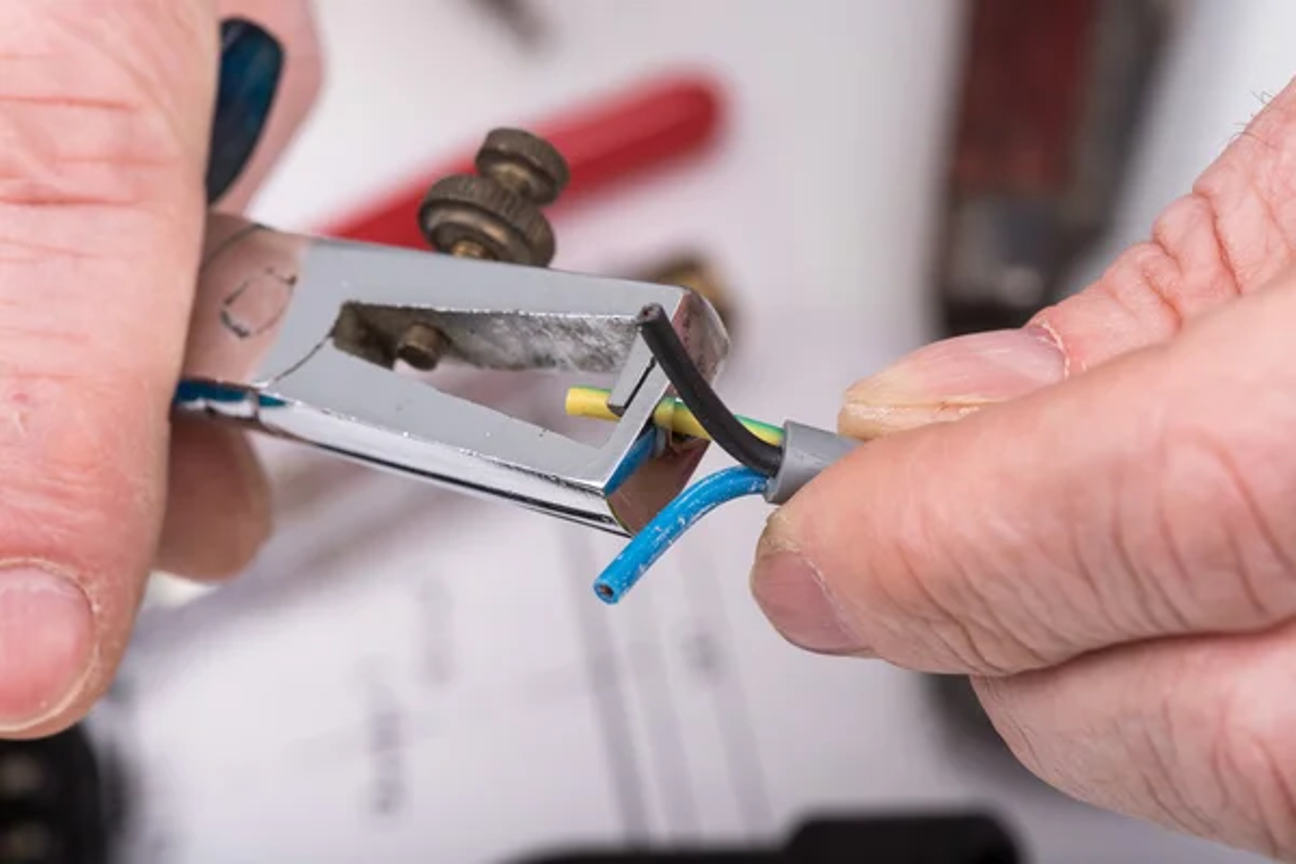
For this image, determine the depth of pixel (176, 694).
Close to 11.2in.
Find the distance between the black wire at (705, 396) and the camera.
Its depth is about 6.5in.
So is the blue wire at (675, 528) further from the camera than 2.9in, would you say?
yes
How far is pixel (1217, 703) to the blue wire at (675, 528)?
The distance is about 2.0in.
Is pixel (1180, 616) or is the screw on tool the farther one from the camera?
I'd go with the screw on tool.
